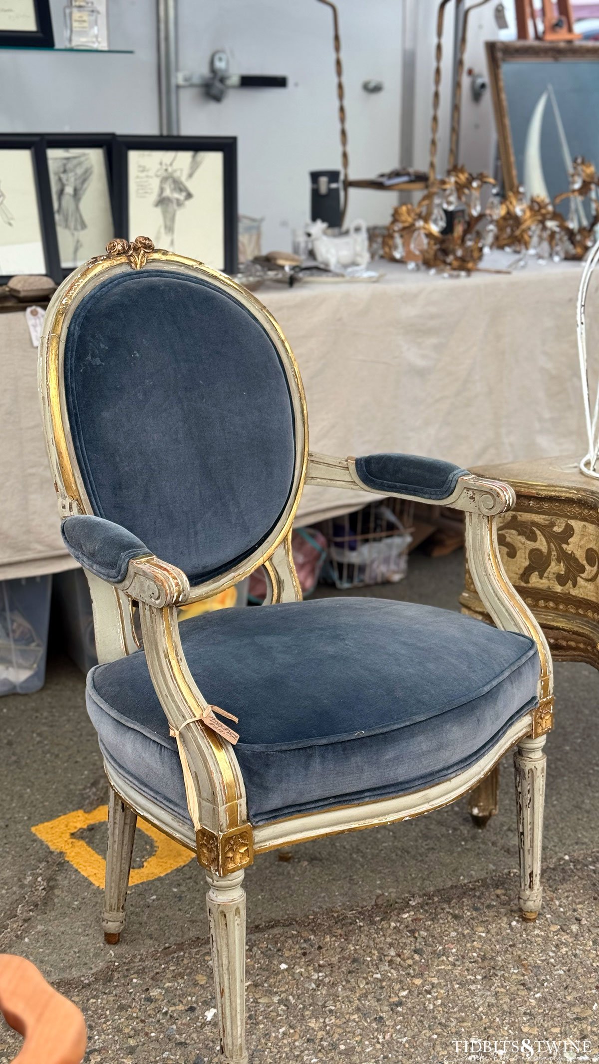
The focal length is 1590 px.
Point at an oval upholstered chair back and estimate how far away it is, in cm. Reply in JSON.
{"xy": [175, 410], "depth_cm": 249.2}
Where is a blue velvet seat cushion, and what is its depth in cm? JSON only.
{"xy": [327, 700], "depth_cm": 223.1}
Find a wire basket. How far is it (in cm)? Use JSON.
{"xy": [368, 545], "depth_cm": 375.4}
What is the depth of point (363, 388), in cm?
339.5
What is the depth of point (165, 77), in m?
3.610
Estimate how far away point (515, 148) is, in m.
4.091
